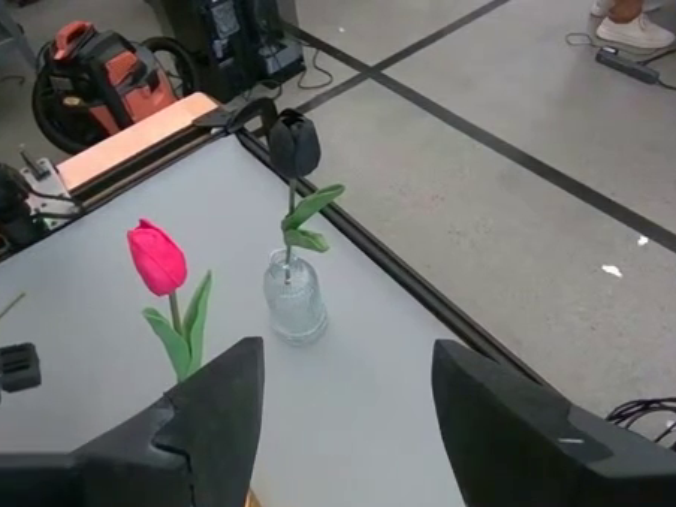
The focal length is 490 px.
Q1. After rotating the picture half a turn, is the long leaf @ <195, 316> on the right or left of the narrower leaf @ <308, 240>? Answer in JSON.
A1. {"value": "right"}

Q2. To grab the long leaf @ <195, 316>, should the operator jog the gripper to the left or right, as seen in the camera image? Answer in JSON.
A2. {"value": "left"}

